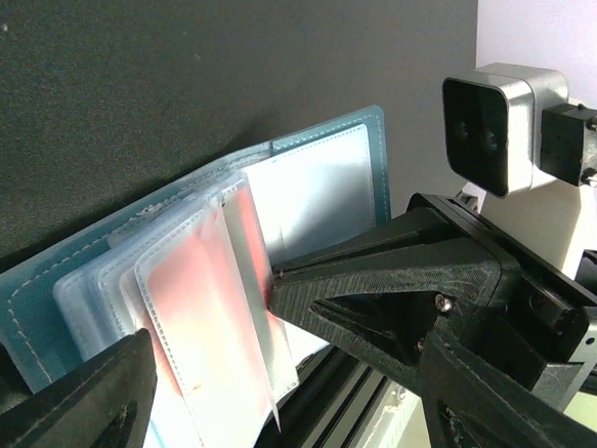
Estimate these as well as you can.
From the wrist camera, does the blue card holder seen at <16, 302> show up left or right of the gripper?
left
I'd like the distance from the camera to the blue card holder seen at <16, 302>.
~8.6 centimeters
